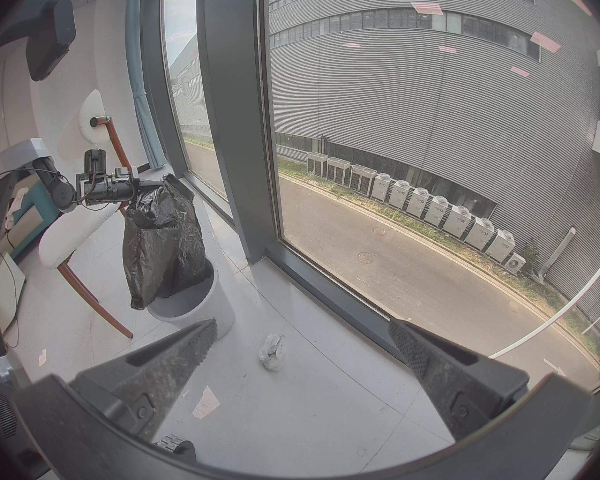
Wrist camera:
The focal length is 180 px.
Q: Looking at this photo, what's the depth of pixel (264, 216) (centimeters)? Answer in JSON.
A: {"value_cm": 69.0}
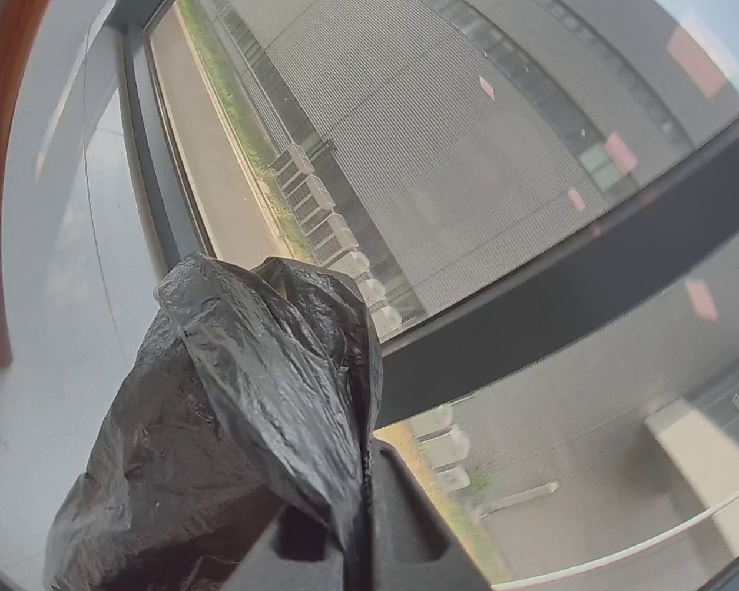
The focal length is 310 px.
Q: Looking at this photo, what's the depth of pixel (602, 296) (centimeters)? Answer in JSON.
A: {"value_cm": 19.9}
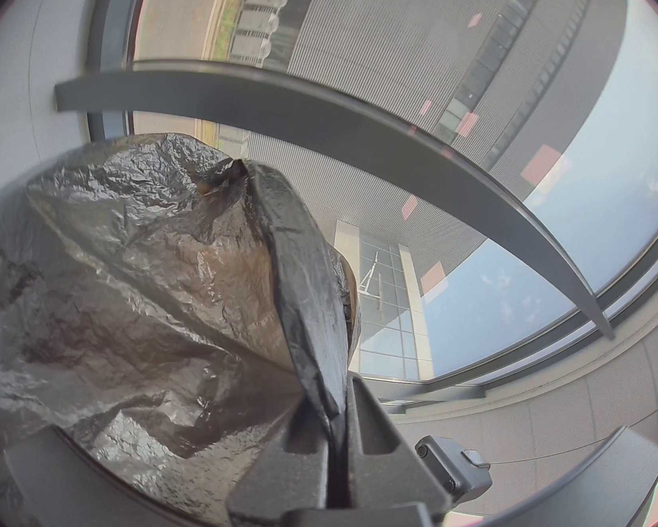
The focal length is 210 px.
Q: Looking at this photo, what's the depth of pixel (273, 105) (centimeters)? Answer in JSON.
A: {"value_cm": 18.2}
